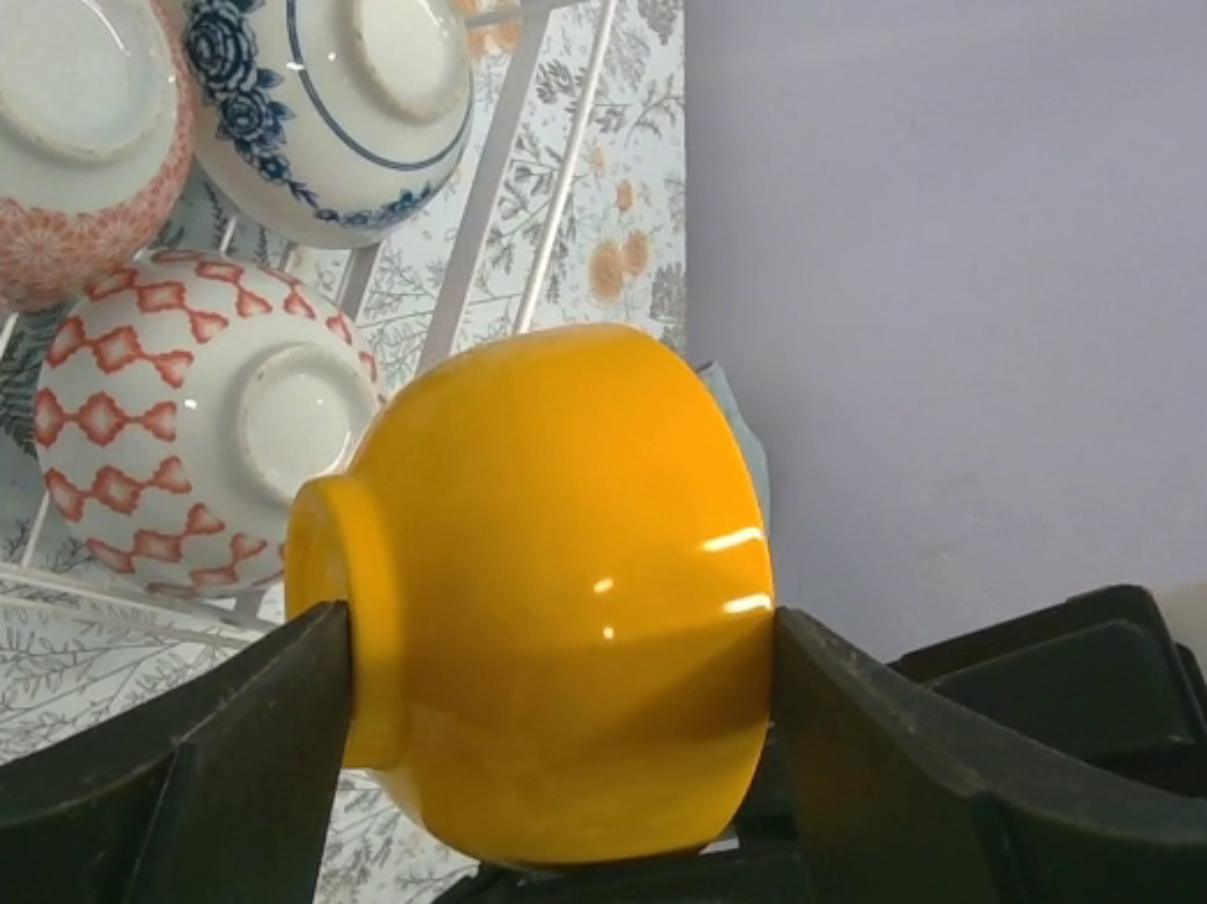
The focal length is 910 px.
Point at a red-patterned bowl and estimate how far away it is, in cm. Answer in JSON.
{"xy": [193, 417], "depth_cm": 25.4}
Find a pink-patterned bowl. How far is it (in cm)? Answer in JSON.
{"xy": [5, 116], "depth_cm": 20.0}
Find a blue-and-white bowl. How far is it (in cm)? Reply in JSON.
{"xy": [329, 82], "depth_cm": 27.8}
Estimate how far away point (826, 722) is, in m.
0.12
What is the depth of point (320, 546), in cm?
15.7
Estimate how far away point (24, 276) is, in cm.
23.1
